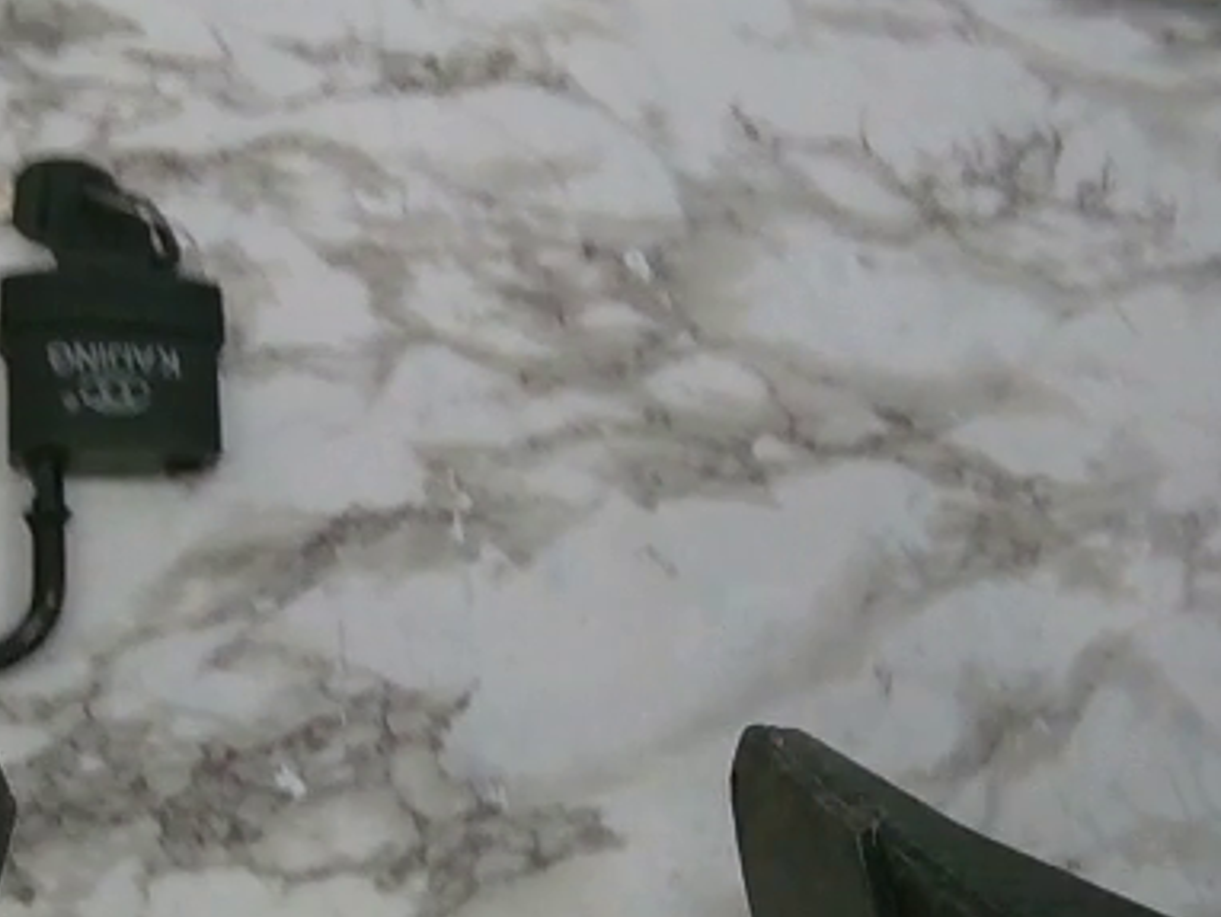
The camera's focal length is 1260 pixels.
How wide should I open the fingers to get around the black padlock located at [107, 337], in inches? Width-wise, the black padlock located at [107, 337] comes in at 2.1in.
